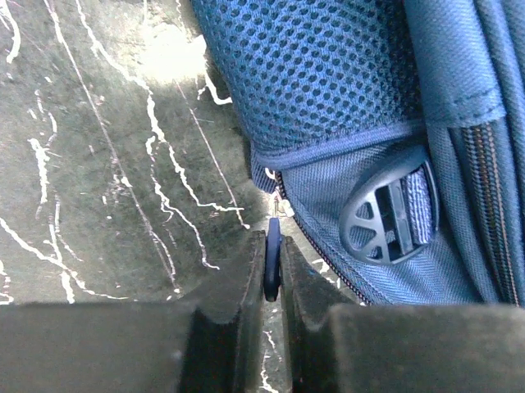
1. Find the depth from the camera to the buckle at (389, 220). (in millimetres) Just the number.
122
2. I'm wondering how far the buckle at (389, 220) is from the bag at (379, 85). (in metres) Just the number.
0.046
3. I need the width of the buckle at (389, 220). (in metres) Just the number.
0.033
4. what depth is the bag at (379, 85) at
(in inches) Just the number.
4.7
